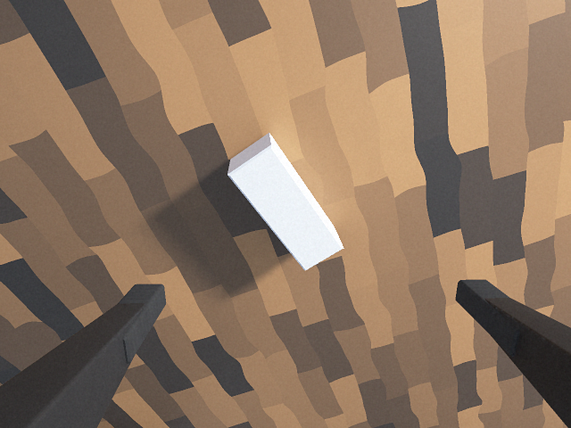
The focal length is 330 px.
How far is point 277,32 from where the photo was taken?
0.582 feet

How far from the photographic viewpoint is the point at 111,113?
0.189 meters

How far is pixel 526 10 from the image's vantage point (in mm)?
183

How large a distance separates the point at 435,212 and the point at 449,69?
9.5 cm

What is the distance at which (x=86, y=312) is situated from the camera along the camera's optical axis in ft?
0.821

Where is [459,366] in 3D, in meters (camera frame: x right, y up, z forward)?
(0.168, -0.147, 0.318)

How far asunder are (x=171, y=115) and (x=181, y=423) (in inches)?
11.55

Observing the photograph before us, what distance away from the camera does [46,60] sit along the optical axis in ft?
0.571

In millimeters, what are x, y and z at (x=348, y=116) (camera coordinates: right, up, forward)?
(38, 59, 201)

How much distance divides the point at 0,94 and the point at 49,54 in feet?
0.121

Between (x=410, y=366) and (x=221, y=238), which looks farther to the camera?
(x=410, y=366)

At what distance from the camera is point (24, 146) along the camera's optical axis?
0.632 ft

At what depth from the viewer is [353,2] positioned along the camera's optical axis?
17.4cm

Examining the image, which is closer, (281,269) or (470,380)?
(281,269)

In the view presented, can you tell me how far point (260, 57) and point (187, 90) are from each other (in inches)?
1.75

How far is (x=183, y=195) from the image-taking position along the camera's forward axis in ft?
0.704

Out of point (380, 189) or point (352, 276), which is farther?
point (352, 276)
